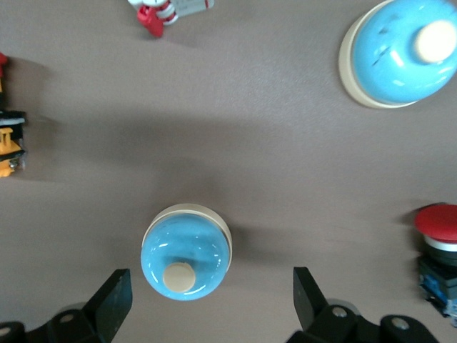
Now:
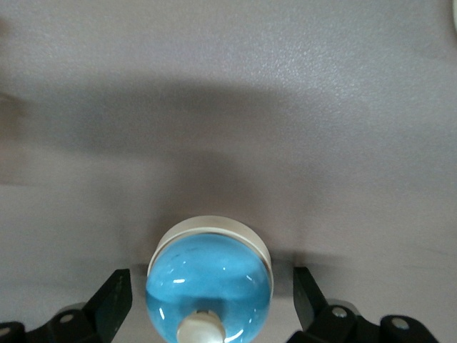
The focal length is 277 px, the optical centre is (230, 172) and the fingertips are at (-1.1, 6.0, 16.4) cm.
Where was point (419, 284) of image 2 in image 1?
[336, 253]
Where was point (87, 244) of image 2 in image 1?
[100, 226]
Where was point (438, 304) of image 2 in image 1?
[350, 268]
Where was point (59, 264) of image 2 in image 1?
[82, 241]
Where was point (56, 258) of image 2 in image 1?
[77, 236]
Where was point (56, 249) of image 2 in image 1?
[77, 229]
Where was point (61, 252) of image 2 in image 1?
[81, 232]
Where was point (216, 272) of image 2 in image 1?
[190, 238]
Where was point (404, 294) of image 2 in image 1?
[326, 261]
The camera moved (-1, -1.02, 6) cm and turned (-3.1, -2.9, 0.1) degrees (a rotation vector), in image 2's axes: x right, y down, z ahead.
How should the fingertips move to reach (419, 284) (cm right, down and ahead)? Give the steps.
In image 1: (336, 253)
Lens distortion: small
Without the rotation = (336, 253) rotated by (3.1, 2.9, -0.1) degrees = (351, 238)
Shift in x = 351 − 419 = -68 px
Pixels from centre = 351 − 230 = 121 px
Depth = (focal length × move right − pixels from centre × move ahead) / shift = (277 × (-1) − 121 × 6) / (-68) = (-277 − 726) / (-68) = -1003 / (-68) = 14.8 cm
Right of the camera ≈ 10.3 cm
Down from the camera ≈ 6.0 cm
From the fingertips = (right, down, depth) − fingertips = (10.3, 6.0, 14.8) − (-1.1, 6.0, 16.4) = (11.4, 0.0, -1.6) cm
Between the fingers? no
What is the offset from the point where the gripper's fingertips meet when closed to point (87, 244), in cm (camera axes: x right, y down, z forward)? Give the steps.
In image 1: (100, 226)
Lens distortion: small
Without the rotation = (100, 226) rotated by (3.1, 2.9, -0.1) degrees = (118, 210)
Shift in y = 210 − 244 = -34 px
Pixels from centre = 210 − 172 = 38 px
Depth = (focal length × move down − pixels from centre × move ahead) / shift = (277 × (-1.02) − 38 × 6) / (-34) = (-282.54 − 228) / (-34) = -510.54 / (-34) = 15.0 cm
Right of the camera = (x − centre x) × depth / focal length = (87 − 230) × 15.0 / 277 = -7.7 cm
Down from the camera = (y − centre y) × depth / focal length = (244 − 172) × 15.0 / 277 = 3.9 cm
From the fingertips = (right, down, depth) − fingertips = (-7.7, 3.9, 15.0) − (-1.1, 6.0, 16.4) = (-6.6, -2.1, -1.4) cm
Between the fingers? no
